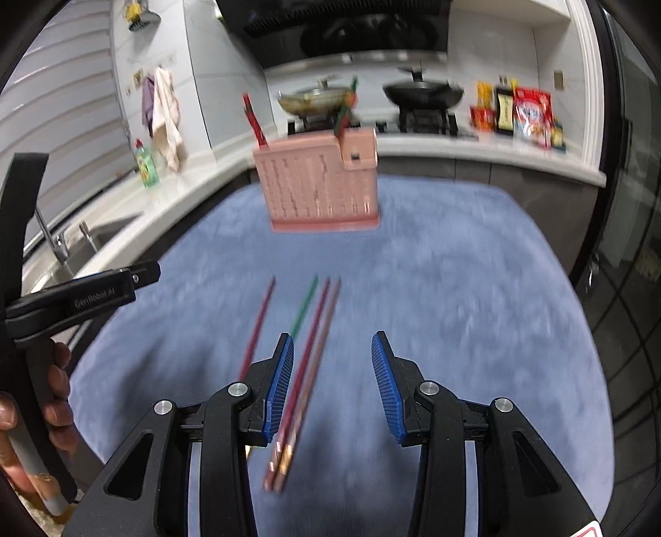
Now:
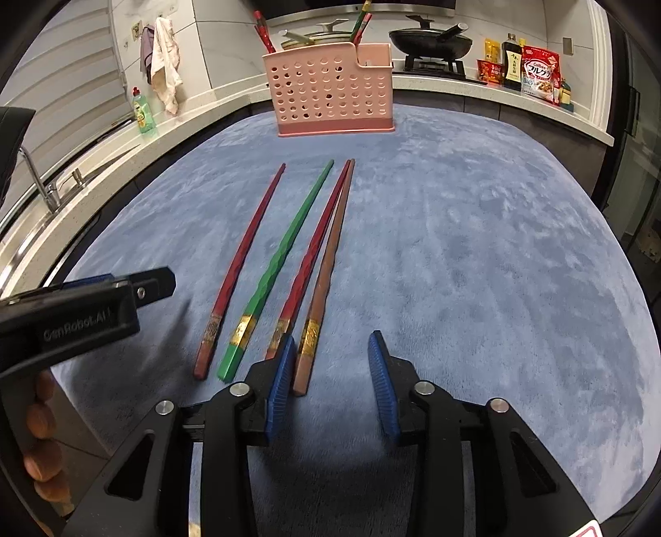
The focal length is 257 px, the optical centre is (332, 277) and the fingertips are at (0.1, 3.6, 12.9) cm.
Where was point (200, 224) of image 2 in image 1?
[207, 341]
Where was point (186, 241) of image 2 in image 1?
[195, 357]
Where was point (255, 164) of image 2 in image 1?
[249, 270]
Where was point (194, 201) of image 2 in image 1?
[198, 309]
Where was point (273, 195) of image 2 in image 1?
[264, 319]
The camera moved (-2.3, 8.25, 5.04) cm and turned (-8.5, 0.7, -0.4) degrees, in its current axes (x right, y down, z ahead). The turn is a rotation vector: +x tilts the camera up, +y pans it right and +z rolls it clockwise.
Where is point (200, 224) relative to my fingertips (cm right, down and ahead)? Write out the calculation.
Same point in image 1: (207, 341)
Lens distortion: too large to triangulate
Depth by eye ≈ 21.6 cm
Right of the camera ≈ -12.4 cm
Down from the camera ≈ -5.0 cm
Offset = (right, down, depth) − fingertips = (-12.4, -5.0, 21.6) − (0.1, 3.6, 12.9) = (-12.5, -8.6, 8.7) cm
Is that point where the fingertips would close? no
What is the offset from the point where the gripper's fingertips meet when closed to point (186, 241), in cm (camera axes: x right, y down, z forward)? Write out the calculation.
Same point in image 1: (195, 357)
Lens distortion: too large to triangulate
Depth by eye ≈ 20.1 cm
Right of the camera ≈ -13.1 cm
Down from the camera ≈ -3.2 cm
Offset = (right, down, depth) − fingertips = (-13.1, -3.2, 20.1) − (0.1, 3.6, 12.9) = (-13.2, -6.8, 7.2) cm
Is that point where the fingertips would close? no
